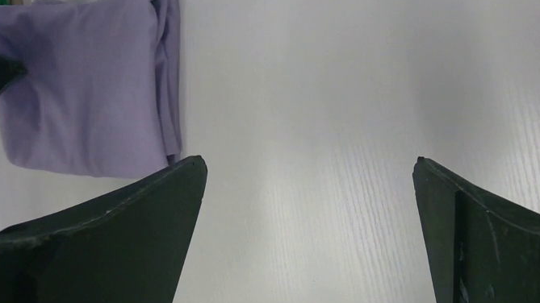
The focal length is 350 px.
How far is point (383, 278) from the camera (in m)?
0.287
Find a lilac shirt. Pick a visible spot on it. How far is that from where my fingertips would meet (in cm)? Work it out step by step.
Where the fingertips would meet: pixel (304, 166), depth ≈ 14.9 cm
Lilac shirt: pixel (85, 87), depth ≈ 42.2 cm
Forward = object depth - fingertip depth = 42.2 - 14.9 = 27.3 cm
Right of the fingertips ≈ -28.1 cm
Down from the fingertips ≈ -6.4 cm
Distance = √(forward² + right² + down²) = √(27.3² + (-28.1)² + (-6.4)²) = 39.7 cm
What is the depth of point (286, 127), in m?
0.327
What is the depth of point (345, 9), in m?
0.300
